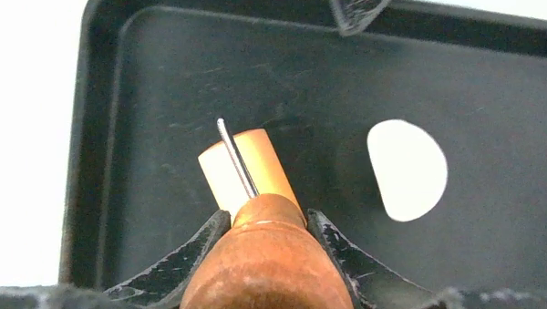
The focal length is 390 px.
(1) Work out how far the surface at x=493, y=66 is from the camera's viewpoint.
Solution: 26 cm
(2) Depth of the surface at x=533, y=118 from the viewer?
Solution: 26 cm
(3) Find the distance between the surface at x=533, y=118 and the surface at x=526, y=227.
Solution: 7 cm
(4) What distance separates the surface at x=498, y=39 from the camera?
Solution: 25 cm
(5) If you measured straight from the surface at x=404, y=63 to the surface at x=372, y=188 with a ruler, what would you get?
Solution: 8 cm
